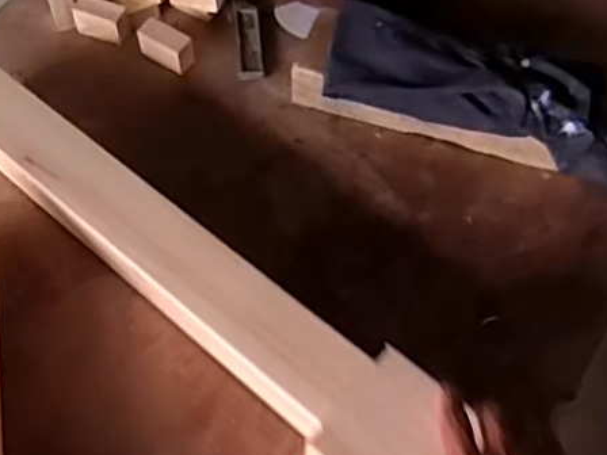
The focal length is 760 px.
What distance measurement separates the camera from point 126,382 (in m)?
0.742

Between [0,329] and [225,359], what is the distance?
9.46 inches

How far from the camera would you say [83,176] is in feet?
2.464

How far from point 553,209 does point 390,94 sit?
0.700 feet

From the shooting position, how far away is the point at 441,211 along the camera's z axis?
840 millimetres

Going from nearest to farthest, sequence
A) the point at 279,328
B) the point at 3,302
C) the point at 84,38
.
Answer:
the point at 279,328 → the point at 3,302 → the point at 84,38

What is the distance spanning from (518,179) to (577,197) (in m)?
0.064

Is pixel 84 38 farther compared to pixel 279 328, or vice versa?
pixel 84 38

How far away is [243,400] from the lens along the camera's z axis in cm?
72.5

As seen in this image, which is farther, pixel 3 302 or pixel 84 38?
pixel 84 38

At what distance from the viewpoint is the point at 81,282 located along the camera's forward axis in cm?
79.3

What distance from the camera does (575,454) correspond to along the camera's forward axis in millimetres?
1516

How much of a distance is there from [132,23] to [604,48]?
0.584m

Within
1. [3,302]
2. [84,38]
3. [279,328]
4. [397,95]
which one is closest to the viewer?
[279,328]

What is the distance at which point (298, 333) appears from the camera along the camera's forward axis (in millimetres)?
667

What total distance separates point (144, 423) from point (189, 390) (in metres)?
0.053

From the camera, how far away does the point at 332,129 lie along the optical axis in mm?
915

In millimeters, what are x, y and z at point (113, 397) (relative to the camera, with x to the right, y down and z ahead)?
(-189, 169, 736)

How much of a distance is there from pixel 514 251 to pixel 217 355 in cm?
32.5

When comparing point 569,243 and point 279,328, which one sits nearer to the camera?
point 279,328

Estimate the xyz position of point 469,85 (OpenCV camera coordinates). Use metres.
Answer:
(0.176, -0.151, 0.835)

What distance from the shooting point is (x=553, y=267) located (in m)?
0.801

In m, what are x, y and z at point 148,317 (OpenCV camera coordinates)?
(-0.161, 0.094, 0.775)
